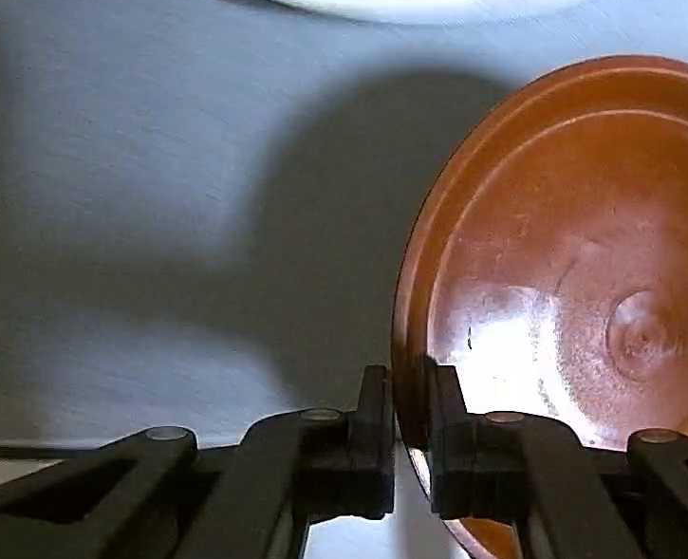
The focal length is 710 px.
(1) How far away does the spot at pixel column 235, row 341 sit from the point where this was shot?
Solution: 216mm
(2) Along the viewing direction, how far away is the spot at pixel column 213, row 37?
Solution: 230mm
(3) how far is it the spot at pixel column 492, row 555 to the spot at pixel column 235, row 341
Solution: 107mm
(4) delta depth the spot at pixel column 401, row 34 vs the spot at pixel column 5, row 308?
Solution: 40mm
